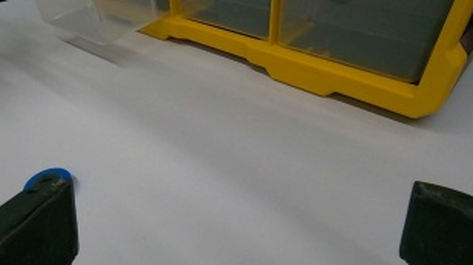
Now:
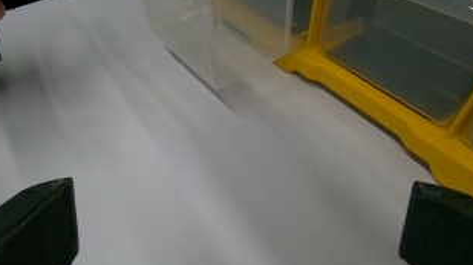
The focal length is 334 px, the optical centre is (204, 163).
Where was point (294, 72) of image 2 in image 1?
[168, 38]
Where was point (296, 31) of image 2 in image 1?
[162, 4]
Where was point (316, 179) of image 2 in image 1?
[190, 92]
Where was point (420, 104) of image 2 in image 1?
[250, 29]
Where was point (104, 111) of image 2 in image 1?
[8, 83]
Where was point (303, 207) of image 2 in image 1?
[182, 108]
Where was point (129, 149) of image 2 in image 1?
[34, 102]
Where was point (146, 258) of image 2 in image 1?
[56, 160]
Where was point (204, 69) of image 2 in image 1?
[91, 32]
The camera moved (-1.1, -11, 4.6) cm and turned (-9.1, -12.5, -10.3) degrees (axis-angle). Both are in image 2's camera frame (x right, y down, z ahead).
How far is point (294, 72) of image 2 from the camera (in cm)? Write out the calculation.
Same point in image 1: (168, 38)
Lens distortion: small
Without the rotation = (168, 38) rotated by (9.1, 12.5, 10.3) degrees = (271, -26)
Parallax in y = -26 - 72 = -98 px
Pixels from centre = -26 - 163 = -189 px
Depth = (focal length * move down - pixels from centre * move ahead) / parallax = (334 * (-11) - (-189) * 4.6) / (-98) = (-3674 - (-869.4)) / (-98) = -2804.6 / (-98) = 28.6 cm
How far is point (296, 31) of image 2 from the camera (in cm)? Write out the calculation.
Same point in image 1: (162, 4)
Lens distortion: small
Without the rotation = (162, 4) rotated by (9.1, 12.5, 10.3) degrees = (272, -67)
Parallax in y = -67 - 31 = -98 px
Pixels from centre = -67 - 163 = -230 px
Depth = (focal length * move down - pixels from centre * move ahead) / parallax = (334 * (-11) - (-230) * 4.6) / (-98) = (-3674 - (-1058)) / (-98) = -2616 / (-98) = 26.7 cm
